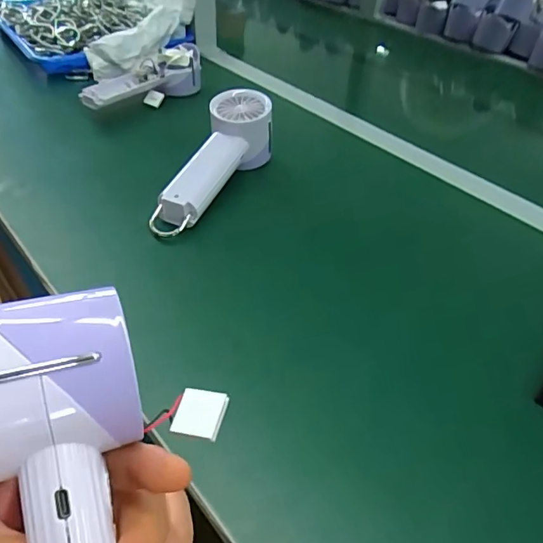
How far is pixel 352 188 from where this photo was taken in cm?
55.8

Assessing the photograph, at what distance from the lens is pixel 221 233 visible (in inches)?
18.66

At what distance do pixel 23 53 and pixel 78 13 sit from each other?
4.29 inches

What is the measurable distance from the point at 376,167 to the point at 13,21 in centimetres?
63.4

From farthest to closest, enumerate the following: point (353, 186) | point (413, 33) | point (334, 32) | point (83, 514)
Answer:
point (334, 32)
point (413, 33)
point (353, 186)
point (83, 514)

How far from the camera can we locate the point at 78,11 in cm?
74.1

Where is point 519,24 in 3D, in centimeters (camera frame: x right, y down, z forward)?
(43.2, -43.0, 83.8)

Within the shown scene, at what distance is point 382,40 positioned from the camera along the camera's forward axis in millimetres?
1040

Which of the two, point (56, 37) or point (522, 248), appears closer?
point (522, 248)

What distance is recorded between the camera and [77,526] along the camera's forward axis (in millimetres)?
158

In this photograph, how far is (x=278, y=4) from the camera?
3.831 ft

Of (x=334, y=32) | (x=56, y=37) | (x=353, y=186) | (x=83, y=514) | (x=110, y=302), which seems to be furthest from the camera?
(x=334, y=32)

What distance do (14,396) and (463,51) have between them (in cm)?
97.1

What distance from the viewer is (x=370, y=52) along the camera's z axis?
1.092 m

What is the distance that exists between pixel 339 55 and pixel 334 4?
10.7 cm

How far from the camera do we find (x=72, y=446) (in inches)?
6.44

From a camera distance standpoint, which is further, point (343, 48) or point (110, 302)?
point (343, 48)

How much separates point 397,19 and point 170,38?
0.534 meters

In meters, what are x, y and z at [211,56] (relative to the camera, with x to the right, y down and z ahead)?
(-0.098, -0.352, 0.787)

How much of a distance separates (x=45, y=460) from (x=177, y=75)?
0.578m

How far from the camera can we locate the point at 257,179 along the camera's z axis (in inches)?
20.35

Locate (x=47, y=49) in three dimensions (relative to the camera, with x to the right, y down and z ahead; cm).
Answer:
(-33.0, -32.6, 70.8)

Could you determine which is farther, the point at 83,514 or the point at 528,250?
the point at 528,250
